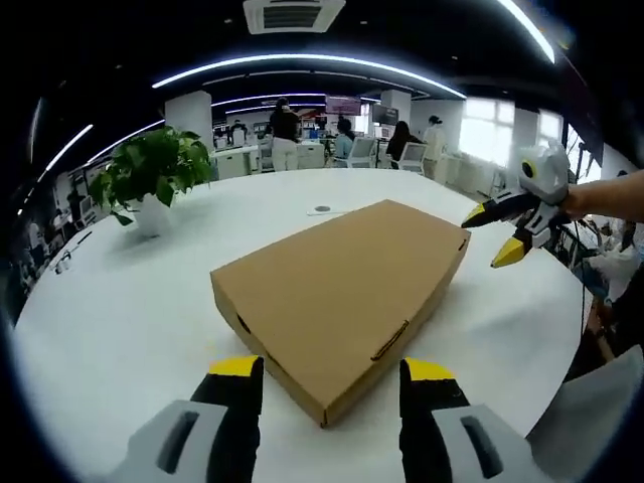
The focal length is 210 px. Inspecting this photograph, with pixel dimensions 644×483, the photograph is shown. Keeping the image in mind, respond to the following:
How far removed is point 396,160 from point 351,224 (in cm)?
290.2

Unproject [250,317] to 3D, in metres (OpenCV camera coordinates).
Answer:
(-0.055, 0.037, 0.132)

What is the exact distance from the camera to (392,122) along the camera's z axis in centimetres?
299.0

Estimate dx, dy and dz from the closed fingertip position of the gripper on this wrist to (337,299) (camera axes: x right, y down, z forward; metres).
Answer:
(0.006, -0.023, 0.028)

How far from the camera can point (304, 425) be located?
0.14 metres

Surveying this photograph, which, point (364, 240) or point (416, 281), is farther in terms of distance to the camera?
point (364, 240)

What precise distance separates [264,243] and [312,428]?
1.089 ft

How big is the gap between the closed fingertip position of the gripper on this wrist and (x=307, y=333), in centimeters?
1.4

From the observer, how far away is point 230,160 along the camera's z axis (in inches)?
100.06

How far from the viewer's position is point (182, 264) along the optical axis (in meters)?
0.33

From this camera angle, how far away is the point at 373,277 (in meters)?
0.18

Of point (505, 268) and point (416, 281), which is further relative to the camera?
point (505, 268)

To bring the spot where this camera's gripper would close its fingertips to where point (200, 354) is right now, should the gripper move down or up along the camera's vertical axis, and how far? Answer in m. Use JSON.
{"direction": "down", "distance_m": 0.056}

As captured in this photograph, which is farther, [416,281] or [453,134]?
[453,134]

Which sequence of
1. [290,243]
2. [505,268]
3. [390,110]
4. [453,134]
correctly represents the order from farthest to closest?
[453,134], [390,110], [505,268], [290,243]

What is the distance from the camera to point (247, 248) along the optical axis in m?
0.38

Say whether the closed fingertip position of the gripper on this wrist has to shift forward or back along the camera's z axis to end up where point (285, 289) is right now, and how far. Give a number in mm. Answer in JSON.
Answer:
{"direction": "forward", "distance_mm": 33}

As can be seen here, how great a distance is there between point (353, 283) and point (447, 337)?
156 millimetres

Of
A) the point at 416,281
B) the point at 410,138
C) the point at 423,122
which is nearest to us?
the point at 416,281

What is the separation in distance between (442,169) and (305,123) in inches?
167.78

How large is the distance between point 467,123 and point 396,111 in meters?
2.17

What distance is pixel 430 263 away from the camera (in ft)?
0.64

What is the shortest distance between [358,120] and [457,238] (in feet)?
19.12

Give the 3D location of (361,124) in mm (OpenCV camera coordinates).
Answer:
(774, -3630, 4701)

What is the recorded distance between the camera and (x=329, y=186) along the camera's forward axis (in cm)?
73.0

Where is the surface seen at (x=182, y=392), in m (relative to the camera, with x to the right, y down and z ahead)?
(-0.157, 0.138, 0.148)

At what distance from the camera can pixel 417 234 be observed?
24.2cm
